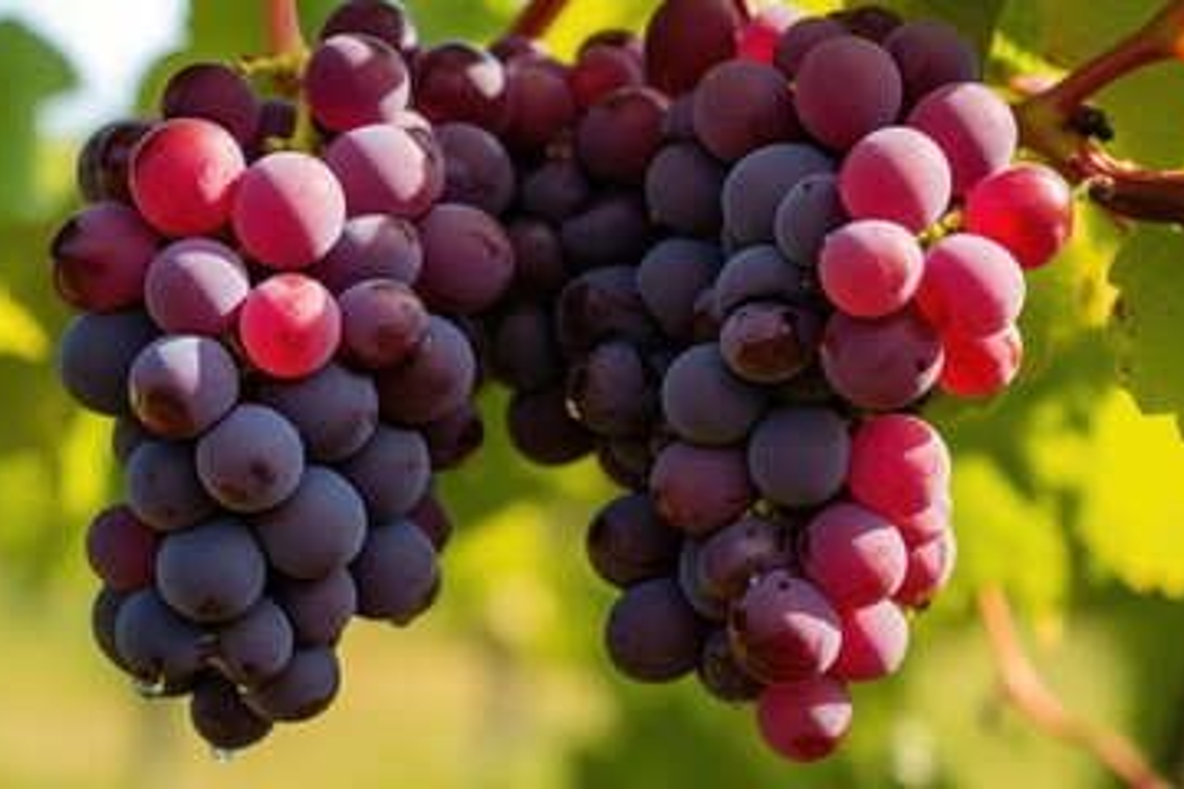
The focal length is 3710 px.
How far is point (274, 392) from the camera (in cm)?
55.4
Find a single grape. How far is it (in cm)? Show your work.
Position in the image: (883, 359)
Edges: (820, 356), (942, 356)
Size in the image = 942 − 820 = 122 px
Real size ≈ 1.8 cm
Depth = focal length × real size / size in the image = 3710 × 1.8 / 122 = 54.7 cm
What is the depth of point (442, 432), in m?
0.590
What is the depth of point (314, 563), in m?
0.546
